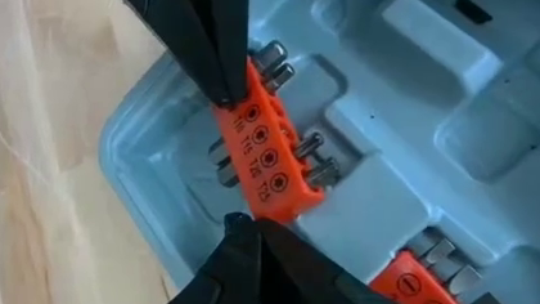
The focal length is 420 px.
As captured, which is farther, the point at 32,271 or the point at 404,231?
the point at 32,271

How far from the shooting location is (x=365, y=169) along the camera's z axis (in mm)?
107

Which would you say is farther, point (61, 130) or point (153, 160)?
point (61, 130)

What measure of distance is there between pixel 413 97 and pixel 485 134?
0.019 meters

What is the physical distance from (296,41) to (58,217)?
0.116m

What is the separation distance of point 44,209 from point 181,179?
0.239ft

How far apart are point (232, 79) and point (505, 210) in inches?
2.88

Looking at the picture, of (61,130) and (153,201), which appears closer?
(153,201)

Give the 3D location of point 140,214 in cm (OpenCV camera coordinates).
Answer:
(-4.0, 1.9, 12.6)

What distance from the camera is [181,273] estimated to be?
119mm

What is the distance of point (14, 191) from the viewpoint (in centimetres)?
17.1

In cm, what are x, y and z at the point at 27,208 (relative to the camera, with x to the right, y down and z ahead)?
(-10.4, 2.4, 16.7)

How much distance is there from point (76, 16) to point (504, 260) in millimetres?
180

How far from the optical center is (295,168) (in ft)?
0.351

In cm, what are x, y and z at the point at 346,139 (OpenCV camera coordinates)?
(2.0, -0.3, 11.4)

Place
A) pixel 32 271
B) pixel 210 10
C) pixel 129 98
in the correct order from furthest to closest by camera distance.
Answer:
pixel 32 271
pixel 129 98
pixel 210 10

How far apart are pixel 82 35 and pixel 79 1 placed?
0.017 metres

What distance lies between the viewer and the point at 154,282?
0.462ft

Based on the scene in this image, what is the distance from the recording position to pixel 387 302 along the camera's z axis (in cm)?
6.6

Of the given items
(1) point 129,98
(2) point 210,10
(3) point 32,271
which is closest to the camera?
(2) point 210,10

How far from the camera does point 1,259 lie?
16.6 cm

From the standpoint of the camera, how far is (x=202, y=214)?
0.426 ft

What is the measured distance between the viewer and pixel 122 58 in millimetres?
164
